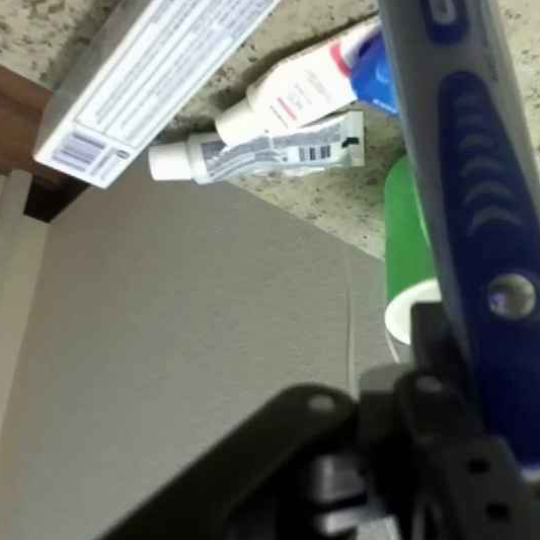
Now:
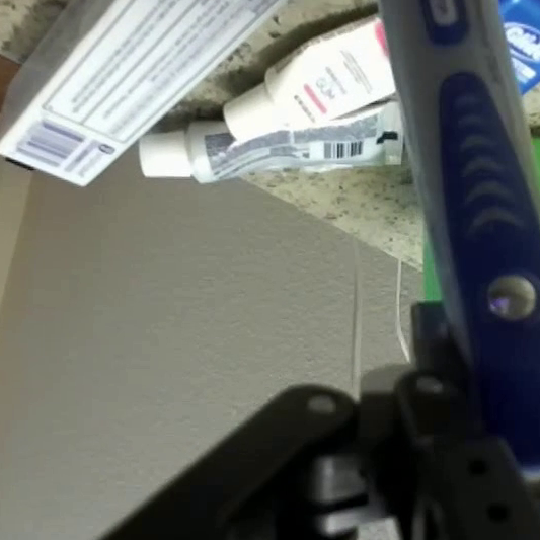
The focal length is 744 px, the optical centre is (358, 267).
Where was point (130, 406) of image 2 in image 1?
[144, 436]
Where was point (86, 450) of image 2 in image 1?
[103, 481]
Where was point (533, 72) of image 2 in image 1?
hidden
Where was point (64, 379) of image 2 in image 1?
[81, 416]
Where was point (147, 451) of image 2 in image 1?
[161, 476]
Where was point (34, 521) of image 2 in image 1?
out of view
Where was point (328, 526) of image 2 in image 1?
on the gripper
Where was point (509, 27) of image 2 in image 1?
hidden
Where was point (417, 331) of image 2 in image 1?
on the gripper
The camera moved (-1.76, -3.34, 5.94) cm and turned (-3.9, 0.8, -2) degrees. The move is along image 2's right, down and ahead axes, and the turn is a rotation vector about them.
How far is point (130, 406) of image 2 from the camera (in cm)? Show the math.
In image 1: (144, 436)
Lens distortion: small
Without the rotation = (144, 436) rotated by (3.9, -0.8, 2) degrees = (131, 376)
Parallax in y = 376 - 406 = -30 px
Pixels from centre = 376 - 267 = 109 px
Depth = (focal length × move down - pixels from centre × move ahead) / parallax = (744 × (-3.34) - 109 × 5.94) / (-30) = (-2484.96 - 647.46) / (-30) = -3132.42 / (-30) = 104.4 cm
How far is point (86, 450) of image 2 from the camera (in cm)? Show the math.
In image 1: (103, 481)
Lens distortion: small
Without the rotation = (103, 481) rotated by (3.9, -0.8, 2) degrees = (89, 419)
Parallax in y = 419 - 450 = -31 px
Pixels from centre = 419 - 267 = 152 px
Depth = (focal length × move down - pixels from centre × move ahead) / parallax = (744 × (-3.34) - 152 × 5.94) / (-31) = (-2484.96 - 902.88) / (-31) = -3387.84 / (-31) = 109.3 cm
